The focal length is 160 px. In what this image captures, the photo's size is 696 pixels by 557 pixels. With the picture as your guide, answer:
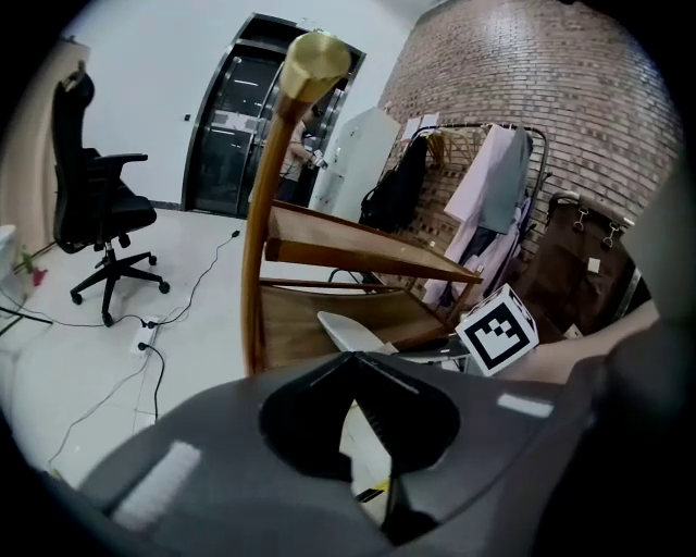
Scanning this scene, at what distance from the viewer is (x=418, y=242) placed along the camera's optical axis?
51.25 inches

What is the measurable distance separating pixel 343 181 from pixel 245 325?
6.061 ft

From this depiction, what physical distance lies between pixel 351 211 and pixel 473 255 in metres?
1.474

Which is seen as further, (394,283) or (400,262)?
(394,283)

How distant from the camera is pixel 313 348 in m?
0.321

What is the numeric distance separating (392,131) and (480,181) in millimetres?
1614

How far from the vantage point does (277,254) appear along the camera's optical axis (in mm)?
137

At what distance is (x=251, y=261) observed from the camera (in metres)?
0.152

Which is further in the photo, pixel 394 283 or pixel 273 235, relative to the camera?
pixel 394 283

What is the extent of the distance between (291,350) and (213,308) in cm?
86.1

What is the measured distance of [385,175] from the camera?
1.232m

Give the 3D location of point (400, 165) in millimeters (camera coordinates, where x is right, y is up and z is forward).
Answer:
(360, 757, 981)

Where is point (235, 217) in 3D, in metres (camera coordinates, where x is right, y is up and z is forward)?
(-1.744, 0.902, 2.162)

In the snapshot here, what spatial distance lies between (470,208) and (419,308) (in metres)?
0.461

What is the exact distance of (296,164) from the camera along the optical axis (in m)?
1.446

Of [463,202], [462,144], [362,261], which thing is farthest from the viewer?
[462,144]

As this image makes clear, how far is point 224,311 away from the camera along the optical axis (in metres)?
0.827

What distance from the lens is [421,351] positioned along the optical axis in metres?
0.211

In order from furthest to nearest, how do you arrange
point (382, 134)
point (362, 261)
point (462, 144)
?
point (382, 134) > point (462, 144) > point (362, 261)

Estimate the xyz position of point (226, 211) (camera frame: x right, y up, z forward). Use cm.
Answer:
(-185.0, 97.2, 206.6)

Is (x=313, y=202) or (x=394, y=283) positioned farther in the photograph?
(x=313, y=202)

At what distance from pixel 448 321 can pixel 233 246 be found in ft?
6.037

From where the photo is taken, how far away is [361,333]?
369mm
